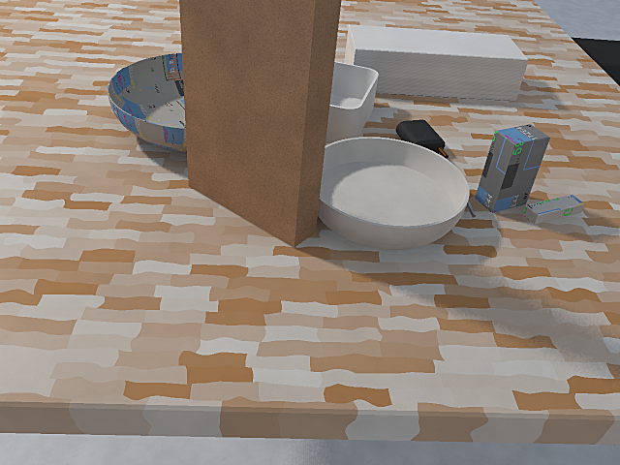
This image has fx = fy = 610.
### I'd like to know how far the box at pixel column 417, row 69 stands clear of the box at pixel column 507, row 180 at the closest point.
19.1 cm

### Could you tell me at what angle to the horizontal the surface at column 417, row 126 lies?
0°

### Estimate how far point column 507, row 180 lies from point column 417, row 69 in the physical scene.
22.9 cm

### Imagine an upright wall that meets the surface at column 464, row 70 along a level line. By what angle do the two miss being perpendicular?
90°

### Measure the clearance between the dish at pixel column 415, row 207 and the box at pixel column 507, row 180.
2.1 cm

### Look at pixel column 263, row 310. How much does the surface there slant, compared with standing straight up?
90°

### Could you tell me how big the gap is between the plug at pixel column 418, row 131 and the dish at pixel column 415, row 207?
2.0 cm

